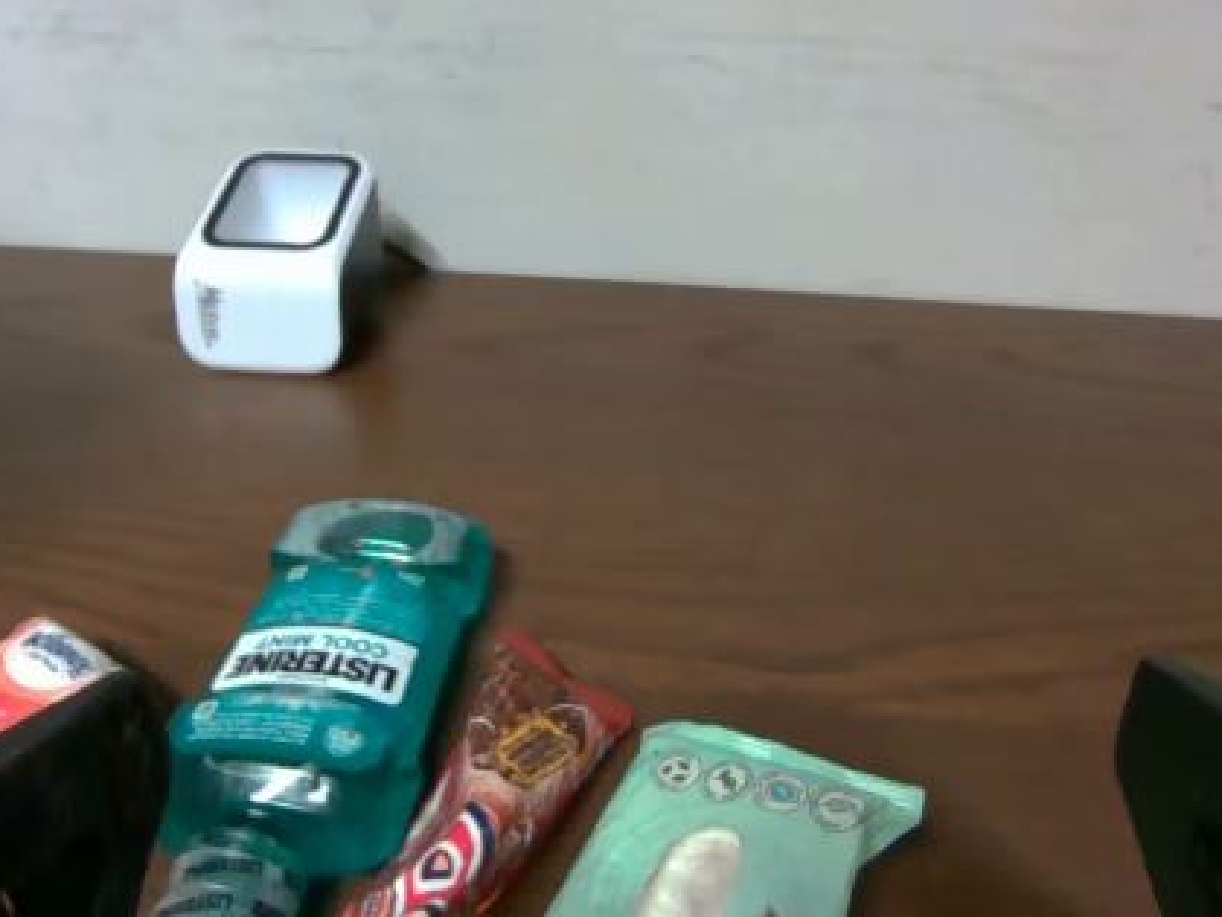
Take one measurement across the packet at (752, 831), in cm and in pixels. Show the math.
Physical size ≈ 8.0 cm
Endpoints: (594, 831), (906, 831)
Apparent size = 906 - 594 = 312 px
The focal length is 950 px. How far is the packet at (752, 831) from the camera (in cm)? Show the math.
Depth = focal length × physical size / apparent size = 950 × 8.0 / 312 = 24.4 cm
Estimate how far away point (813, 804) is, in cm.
24.1
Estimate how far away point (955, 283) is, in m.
0.592
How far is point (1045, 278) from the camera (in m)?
0.585
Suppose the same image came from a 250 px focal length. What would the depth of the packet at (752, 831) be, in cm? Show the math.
Depth = focal length × physical size / apparent size = 250 × 8.0 / 312 = 6.4 cm
